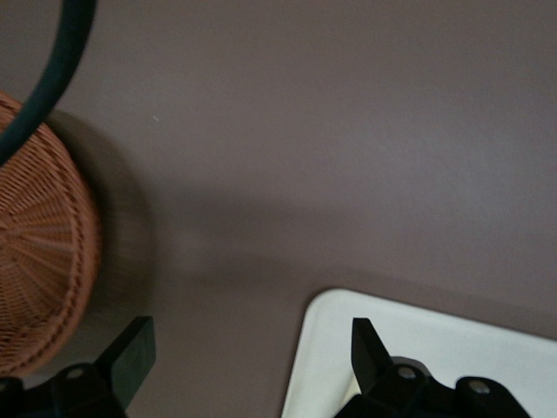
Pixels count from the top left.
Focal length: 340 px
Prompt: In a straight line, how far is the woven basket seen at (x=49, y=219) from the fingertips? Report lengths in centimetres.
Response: 29.2 centimetres

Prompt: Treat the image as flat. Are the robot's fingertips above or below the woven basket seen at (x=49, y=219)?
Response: below

